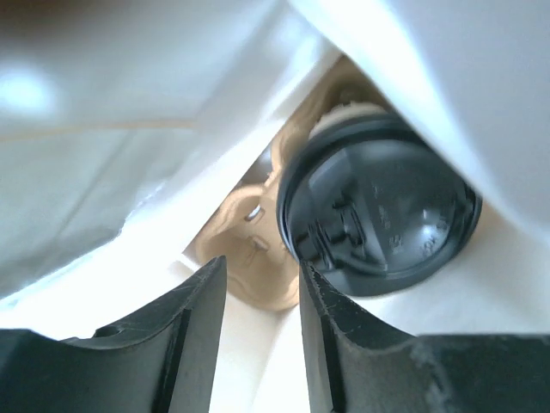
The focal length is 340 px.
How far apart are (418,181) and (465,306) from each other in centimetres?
5.2

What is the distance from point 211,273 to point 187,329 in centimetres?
3.8

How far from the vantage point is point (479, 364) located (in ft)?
0.103

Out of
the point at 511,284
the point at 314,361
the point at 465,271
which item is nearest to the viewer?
the point at 314,361

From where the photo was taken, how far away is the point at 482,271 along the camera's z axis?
134mm

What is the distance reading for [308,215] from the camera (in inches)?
5.70

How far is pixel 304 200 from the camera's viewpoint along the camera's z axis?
0.141 meters

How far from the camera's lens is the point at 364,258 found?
151 mm

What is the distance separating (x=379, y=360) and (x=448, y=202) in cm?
11.7

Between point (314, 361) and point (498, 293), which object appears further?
point (498, 293)

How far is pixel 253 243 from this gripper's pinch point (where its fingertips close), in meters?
0.161

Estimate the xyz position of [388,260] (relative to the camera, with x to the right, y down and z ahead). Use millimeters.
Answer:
(49, 23, 151)

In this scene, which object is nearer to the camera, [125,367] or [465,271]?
[125,367]

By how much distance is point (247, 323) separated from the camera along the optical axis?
28.0cm

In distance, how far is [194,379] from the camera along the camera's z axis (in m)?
0.088

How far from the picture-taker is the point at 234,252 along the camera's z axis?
0.296m

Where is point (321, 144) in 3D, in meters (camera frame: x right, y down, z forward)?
(0.016, -0.025, 0.127)

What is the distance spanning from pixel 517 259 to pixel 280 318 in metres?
0.209

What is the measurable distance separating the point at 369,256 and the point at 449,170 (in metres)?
0.049

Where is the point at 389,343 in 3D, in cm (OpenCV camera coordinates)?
(2.0, 2.5, 6.2)

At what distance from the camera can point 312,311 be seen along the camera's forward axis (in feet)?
0.303

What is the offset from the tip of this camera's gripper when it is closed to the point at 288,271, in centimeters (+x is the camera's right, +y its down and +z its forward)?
(1.5, 3.2, 15.9)

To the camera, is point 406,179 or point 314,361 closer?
point 314,361

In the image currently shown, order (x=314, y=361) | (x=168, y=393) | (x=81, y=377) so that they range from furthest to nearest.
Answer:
(x=314, y=361), (x=168, y=393), (x=81, y=377)

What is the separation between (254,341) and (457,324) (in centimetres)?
18.2

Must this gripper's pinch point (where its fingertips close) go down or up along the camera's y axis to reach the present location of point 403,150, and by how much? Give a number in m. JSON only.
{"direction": "up", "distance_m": 0.047}

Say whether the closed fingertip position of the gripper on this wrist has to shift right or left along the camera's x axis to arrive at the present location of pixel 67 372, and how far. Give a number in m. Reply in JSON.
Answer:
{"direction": "left", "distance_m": 0.018}
